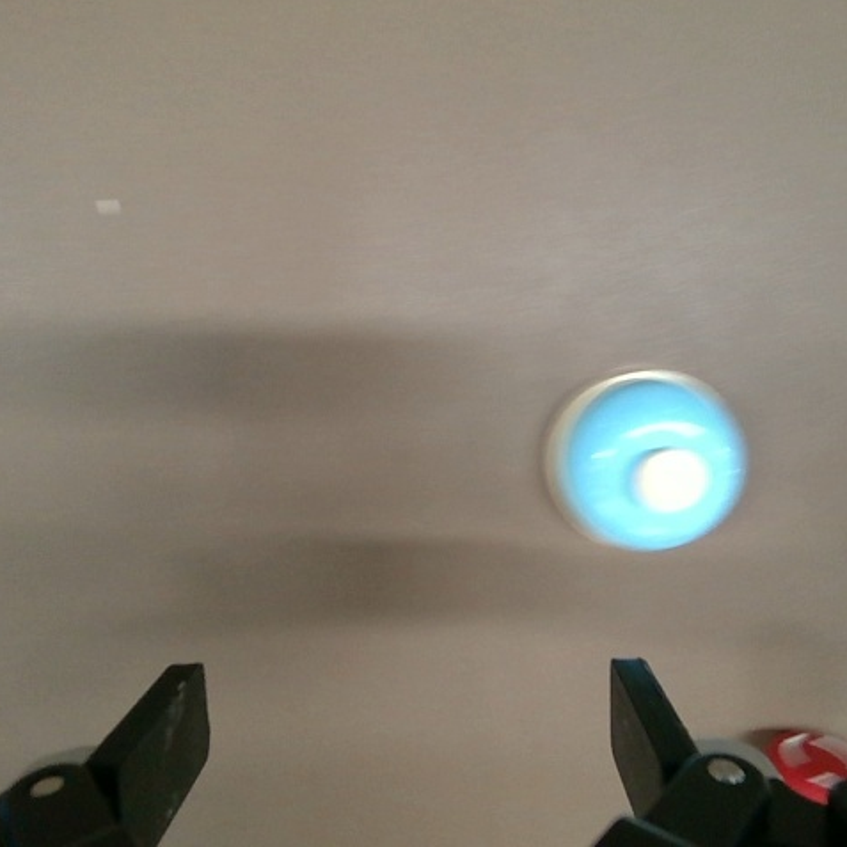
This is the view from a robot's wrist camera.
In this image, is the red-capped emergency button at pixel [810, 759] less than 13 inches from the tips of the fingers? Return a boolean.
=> True
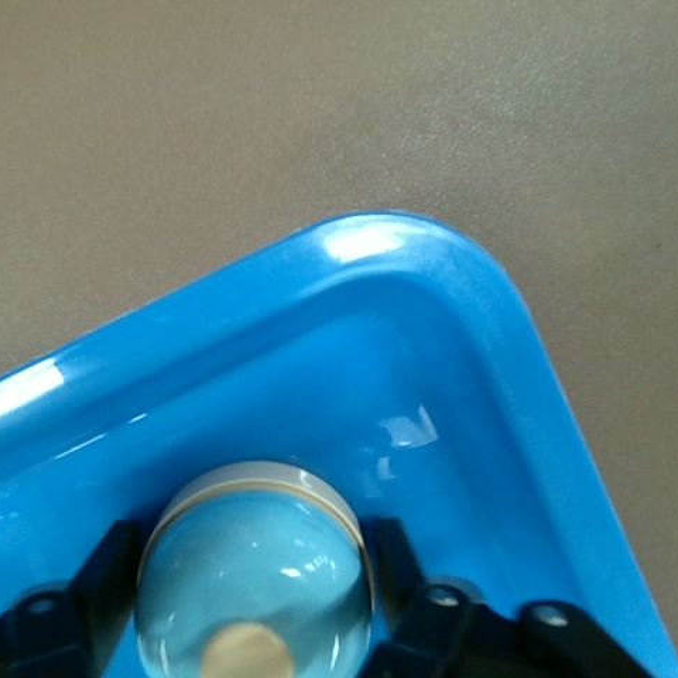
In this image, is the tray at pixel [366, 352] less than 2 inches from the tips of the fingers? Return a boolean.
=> False
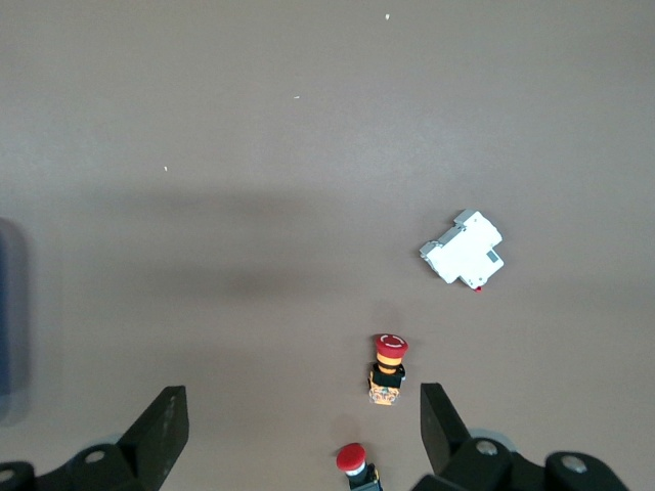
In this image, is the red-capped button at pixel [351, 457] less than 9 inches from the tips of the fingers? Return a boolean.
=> False
